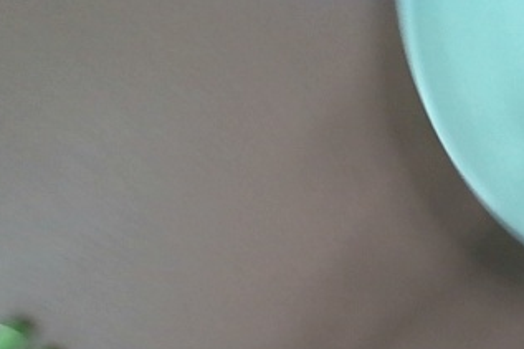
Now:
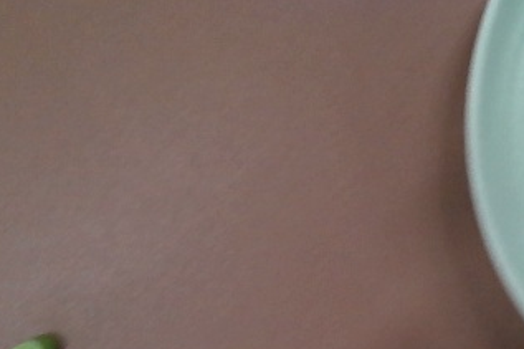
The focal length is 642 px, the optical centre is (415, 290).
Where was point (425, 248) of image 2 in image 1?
[379, 163]
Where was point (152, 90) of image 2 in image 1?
[76, 46]
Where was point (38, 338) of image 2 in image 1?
[7, 320]
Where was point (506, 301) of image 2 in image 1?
[464, 201]
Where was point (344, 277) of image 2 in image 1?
[305, 204]
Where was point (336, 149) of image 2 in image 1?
[275, 79]
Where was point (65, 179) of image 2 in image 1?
[1, 153]
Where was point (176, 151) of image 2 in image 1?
[112, 106]
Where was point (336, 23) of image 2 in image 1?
out of view
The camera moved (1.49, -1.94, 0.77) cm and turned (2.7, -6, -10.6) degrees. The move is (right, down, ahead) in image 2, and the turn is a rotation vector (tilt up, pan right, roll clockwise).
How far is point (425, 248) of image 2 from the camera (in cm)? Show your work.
In image 1: (379, 163)
Lens distortion: small
With the camera's turn undone = (379, 163) rotated by (-2.7, 6, 10.6) degrees = (467, 196)
Parallax in y = 196 - 248 = -52 px
Pixels from centre = 196 - 290 = -94 px
Depth = (focal length × move down - pixels from centre × move ahead) / parallax = (642 × (-1.94) - (-94) × 0.77) / (-52) = (-1245.48 - (-72.38)) / (-52) = -1173.1 / (-52) = 22.6 cm
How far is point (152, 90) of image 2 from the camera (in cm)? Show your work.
In image 1: (76, 46)
Lens distortion: small
With the camera's turn undone = (76, 46) rotated by (-2.7, 6, 10.6) degrees = (206, 41)
Parallax in x = 206 - 152 = 54 px
Pixels from centre = 206 - 415 = -209 px
Depth = (focal length × move right - pixels from centre × move ahead) / parallax = (642 × 1.49 - (-209) × 0.77) / 54 = (956.58 - (-160.93)) / 54 = 1117.51 / 54 = 20.7 cm
